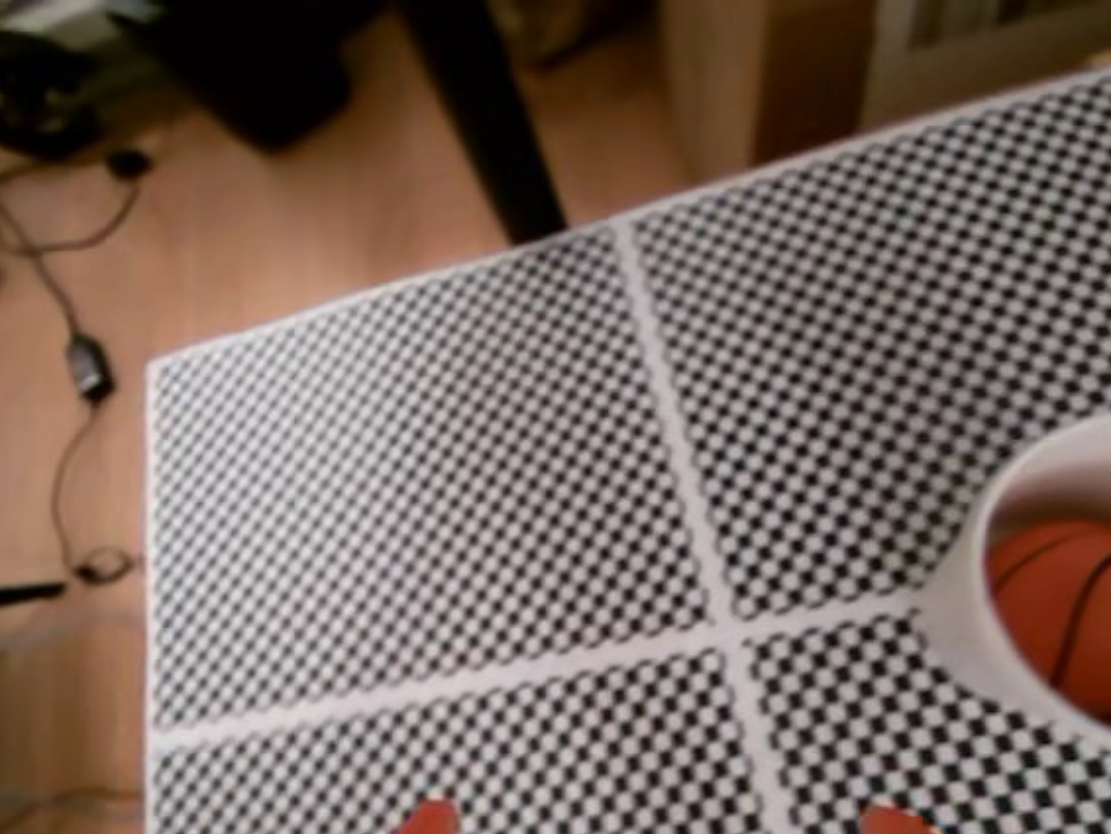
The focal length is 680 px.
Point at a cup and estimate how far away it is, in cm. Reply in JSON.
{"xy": [974, 636], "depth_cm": 19.2}
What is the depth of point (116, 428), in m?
1.035
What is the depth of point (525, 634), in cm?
30.1
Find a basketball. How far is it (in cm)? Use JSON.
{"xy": [1094, 615], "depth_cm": 19.3}
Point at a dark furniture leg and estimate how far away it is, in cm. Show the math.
Pixel: (487, 116)
Edge pixels: (455, 127), (521, 96)
Apparent size = sqrt((521 - 455)^2 + (127 - 96)^2) = 73 px
Actual size ≈ 3.1 cm
Depth = focal length * actual size / apparent size = 680 * 3.1 / 73 = 28.9 cm
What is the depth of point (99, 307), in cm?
110.7
